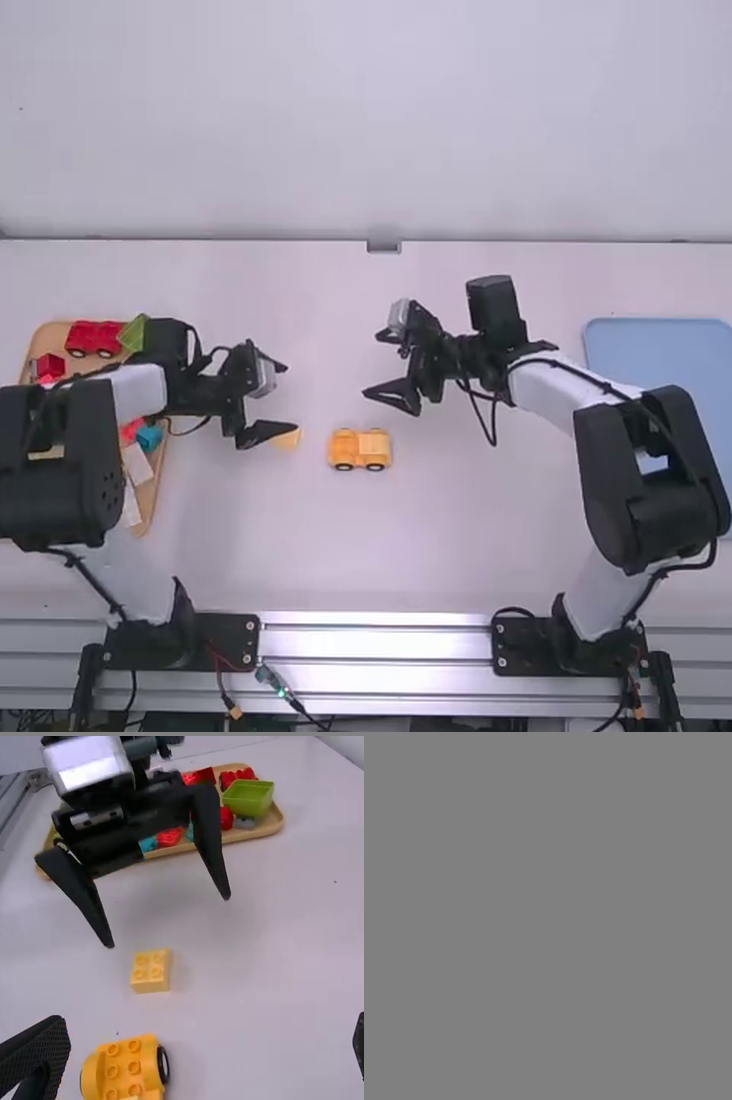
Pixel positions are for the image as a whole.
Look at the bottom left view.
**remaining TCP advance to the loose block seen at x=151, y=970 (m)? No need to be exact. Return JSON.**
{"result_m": 0.16}

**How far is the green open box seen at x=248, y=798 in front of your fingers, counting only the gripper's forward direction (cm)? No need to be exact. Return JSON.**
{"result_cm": 42}

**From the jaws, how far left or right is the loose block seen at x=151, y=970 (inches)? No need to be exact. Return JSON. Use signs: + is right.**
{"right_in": -2}

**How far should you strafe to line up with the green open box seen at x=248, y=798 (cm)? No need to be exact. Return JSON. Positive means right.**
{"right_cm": 6}

